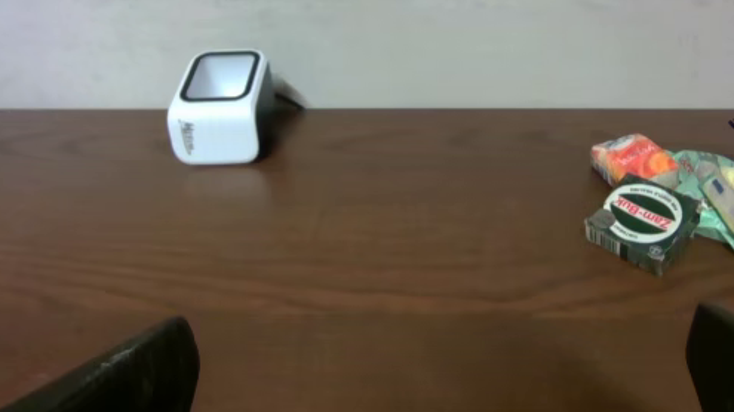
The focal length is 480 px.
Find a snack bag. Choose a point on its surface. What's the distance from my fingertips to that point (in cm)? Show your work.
Where the fingertips would meet: pixel (432, 358), depth ≈ 9.5 cm
Snack bag: pixel (626, 154), depth ≈ 43.9 cm
Ahead = object depth − fingertip depth = 43.9 − 9.5 = 34.4 cm
Right of the fingertips ≈ 17.7 cm
Down from the fingertips ≈ -5.9 cm
Straight-line distance = √(ahead² + right² + down²) = √(34.4² + 17.7² + (-5.9)²) = 39.1 cm
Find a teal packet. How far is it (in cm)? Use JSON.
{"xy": [712, 228], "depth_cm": 38.1}
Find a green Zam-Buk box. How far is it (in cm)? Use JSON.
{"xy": [642, 226], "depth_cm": 35.7}
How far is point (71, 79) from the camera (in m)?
0.616
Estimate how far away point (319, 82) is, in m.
0.610
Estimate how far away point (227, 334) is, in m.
0.310
